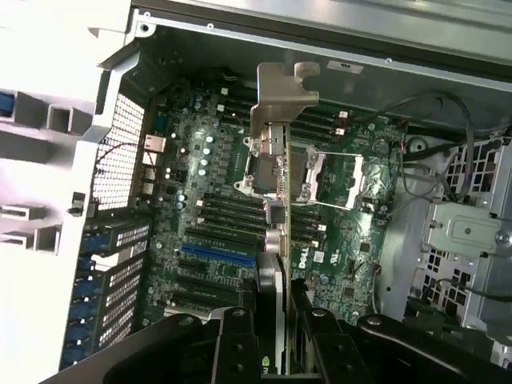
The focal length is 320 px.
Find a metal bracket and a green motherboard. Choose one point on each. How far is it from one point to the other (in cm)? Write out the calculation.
Metal bracket: at (462, 230), depth ~ 30.7 cm
Green motherboard: at (206, 242), depth ~ 39.4 cm
Difference across the image ~ 26.6 cm
Depth difference = 39.4 - 30.7 = 8.7 cm
Total distance = sqrt(difference across the image**2 + depth difference**2) = sqrt(26.6**2 + 8.7**2) = 28.0 cm
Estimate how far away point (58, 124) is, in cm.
38.2
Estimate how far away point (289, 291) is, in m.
0.135
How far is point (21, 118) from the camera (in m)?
0.380
